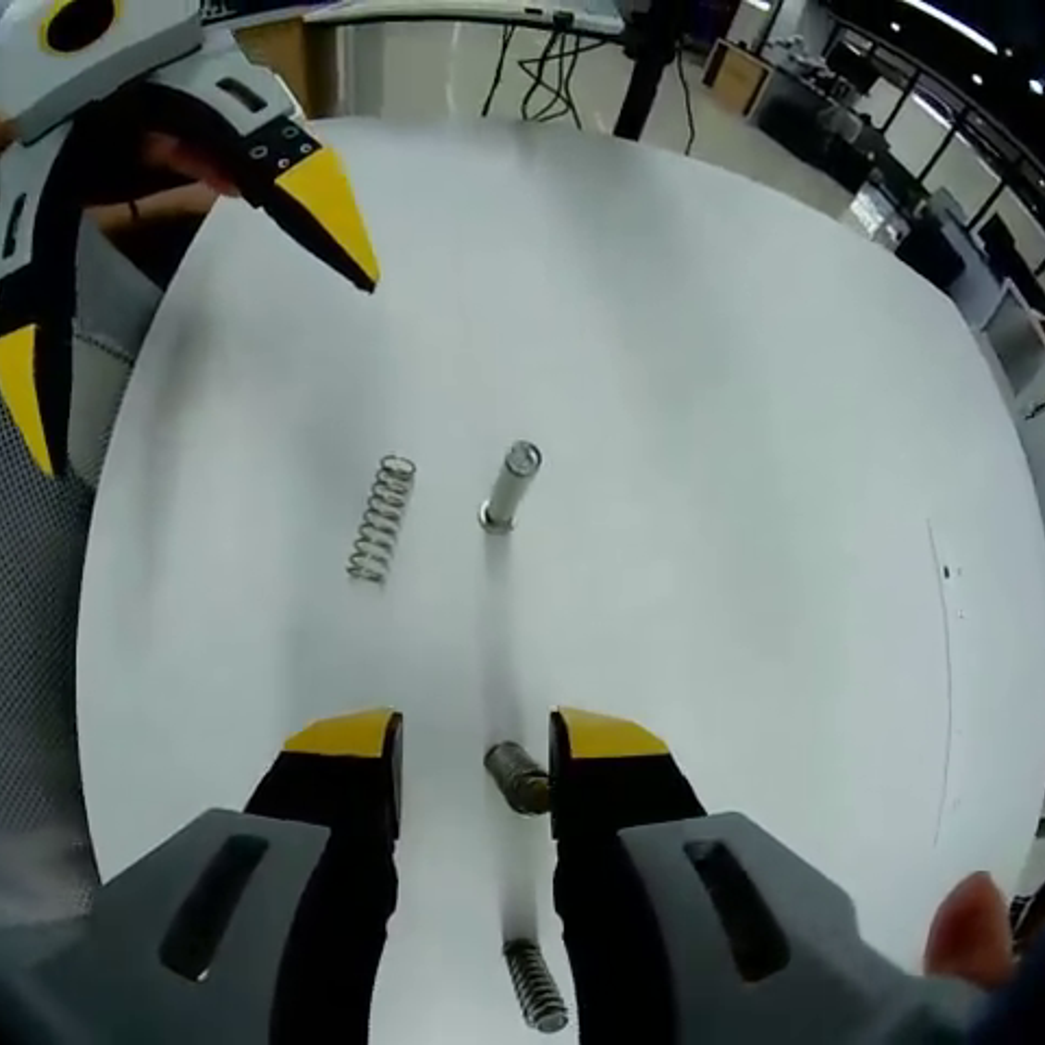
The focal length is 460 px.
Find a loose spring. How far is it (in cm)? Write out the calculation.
Position in the image: (377, 519)
Endpoints: (364, 580), (398, 456)
Span in the image = sqrt((398 - 364)^2 + (580 - 456)^2) = 129 px
Actual span: about 5.6 cm
Distance from the camera = focal length * actual span / span in the image = 460 * 5.6 / 129 = 20.0 cm
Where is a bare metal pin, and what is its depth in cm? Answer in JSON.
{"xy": [510, 484], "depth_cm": 15.1}
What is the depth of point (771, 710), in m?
0.173
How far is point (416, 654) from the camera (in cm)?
17.4
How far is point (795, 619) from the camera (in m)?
0.190
